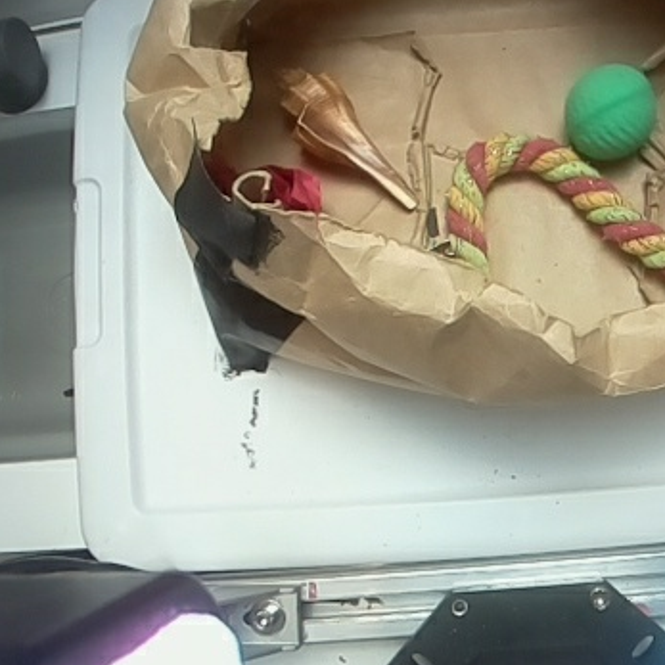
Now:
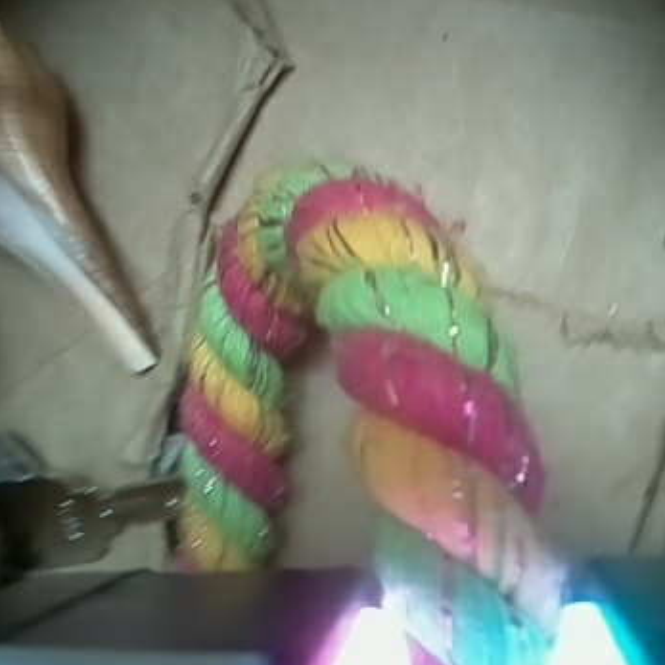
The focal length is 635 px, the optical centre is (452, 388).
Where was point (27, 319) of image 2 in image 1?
[351, 199]
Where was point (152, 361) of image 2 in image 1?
[415, 204]
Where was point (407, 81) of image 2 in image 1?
[492, 70]
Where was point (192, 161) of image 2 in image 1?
[409, 120]
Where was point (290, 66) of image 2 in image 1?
[440, 74]
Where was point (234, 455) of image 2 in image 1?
[464, 224]
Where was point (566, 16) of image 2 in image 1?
[553, 29]
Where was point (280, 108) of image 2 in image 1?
[441, 91]
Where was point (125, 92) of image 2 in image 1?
[371, 98]
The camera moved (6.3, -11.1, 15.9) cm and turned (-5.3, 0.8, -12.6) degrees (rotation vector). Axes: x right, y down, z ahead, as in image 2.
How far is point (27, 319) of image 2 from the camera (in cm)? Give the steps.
In image 1: (351, 199)
Lens distortion: too large to triangulate
Estimated depth ≈ 13.1 cm
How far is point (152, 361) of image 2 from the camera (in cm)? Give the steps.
In image 1: (415, 204)
Lens distortion: small
Corrected for the turn = (415, 204) rotated by (5.3, -0.8, 12.6) degrees = (454, 134)
Disparity in x = 454 - 152 = 302 px
Pixels from centre = 454 - 452 = 2 px
Depth = (focal length · move right - pixels from centre · move ahead) / disparity = (635 · 6.3 - 2 · 15.9) / 302 = (4000.5 - 31.8) / 302 = 3968.7 / 302 = 13.1 cm
